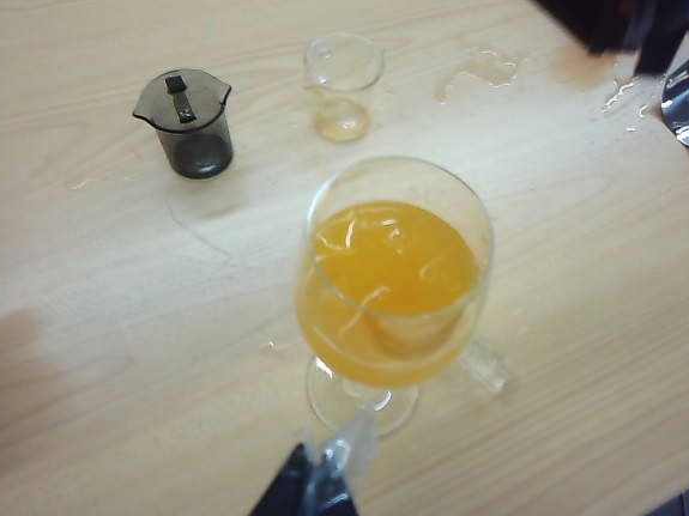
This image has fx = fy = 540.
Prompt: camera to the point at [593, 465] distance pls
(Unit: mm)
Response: About 338 mm.

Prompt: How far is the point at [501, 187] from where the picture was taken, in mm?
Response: About 432 mm.

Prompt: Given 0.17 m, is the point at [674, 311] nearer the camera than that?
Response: No.

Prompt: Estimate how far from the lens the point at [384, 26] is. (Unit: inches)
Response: About 20.1 in.

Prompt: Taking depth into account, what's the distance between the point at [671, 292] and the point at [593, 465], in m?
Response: About 0.145 m.

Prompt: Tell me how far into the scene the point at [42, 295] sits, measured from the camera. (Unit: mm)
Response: About 381 mm.

